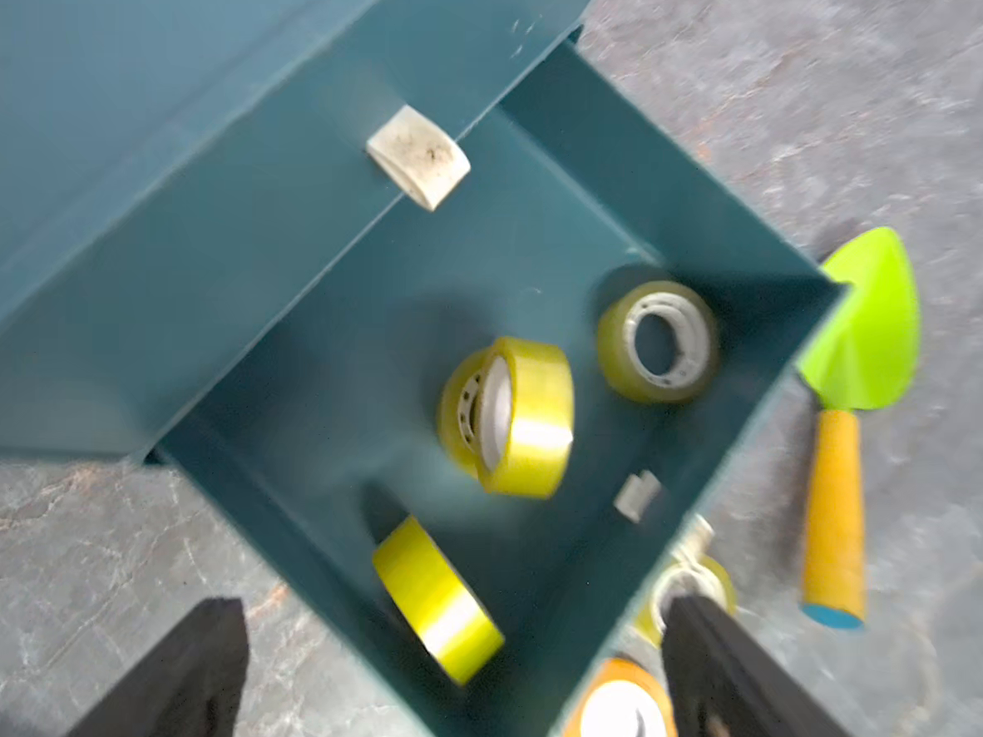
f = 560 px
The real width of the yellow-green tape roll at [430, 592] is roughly 1.8 cm.
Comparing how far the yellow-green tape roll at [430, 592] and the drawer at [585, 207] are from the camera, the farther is the drawer.
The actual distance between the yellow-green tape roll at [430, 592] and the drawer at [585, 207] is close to 16.1 cm.
